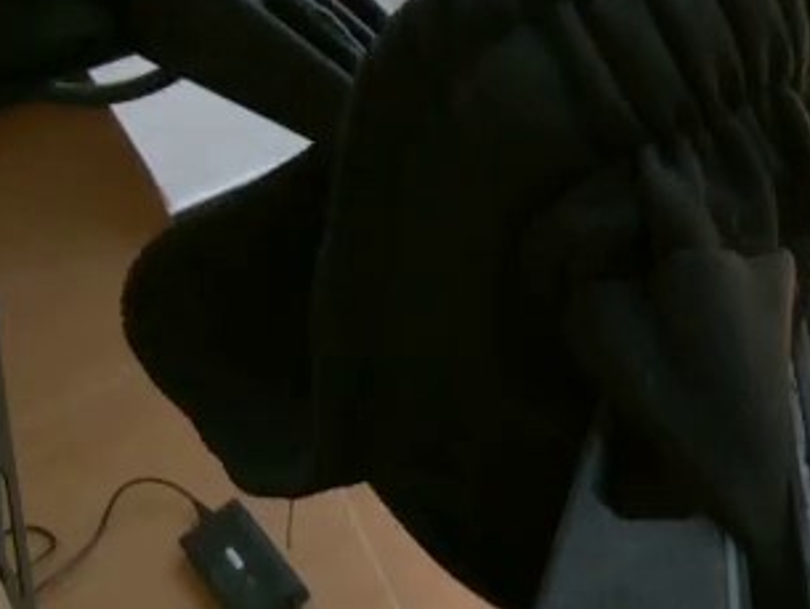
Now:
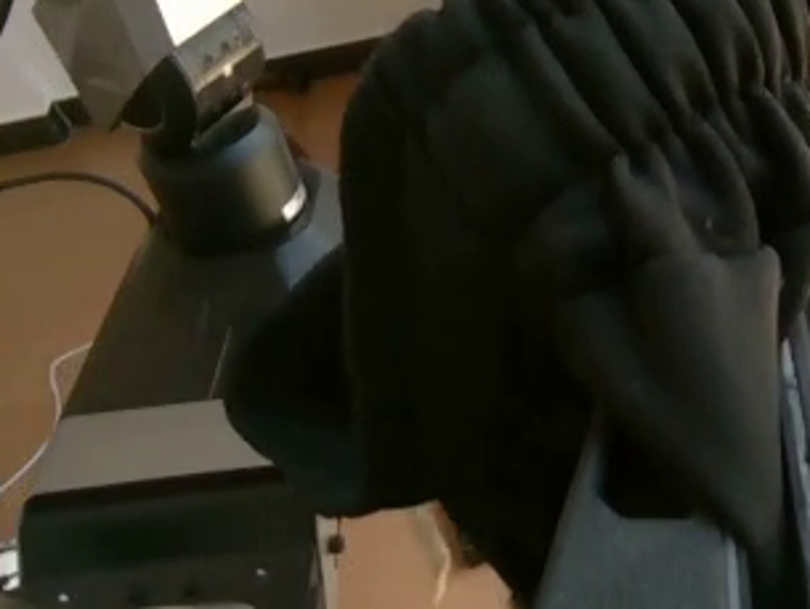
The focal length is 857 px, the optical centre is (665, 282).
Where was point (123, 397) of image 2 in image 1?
out of view
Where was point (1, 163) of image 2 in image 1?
out of view
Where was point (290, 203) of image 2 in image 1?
out of view
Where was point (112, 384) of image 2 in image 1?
out of view
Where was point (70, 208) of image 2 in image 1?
out of view
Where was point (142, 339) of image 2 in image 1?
out of view
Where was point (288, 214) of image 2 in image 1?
out of view
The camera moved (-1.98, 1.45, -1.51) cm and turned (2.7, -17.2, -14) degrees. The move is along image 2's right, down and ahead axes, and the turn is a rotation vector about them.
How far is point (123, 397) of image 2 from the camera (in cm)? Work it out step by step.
Same point in image 1: out of view, so can't triangulate
Estimated depth: about 47.2 cm
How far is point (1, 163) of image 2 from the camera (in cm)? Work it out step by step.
Same point in image 1: out of view, so can't triangulate
Estimated depth: about 231.3 cm
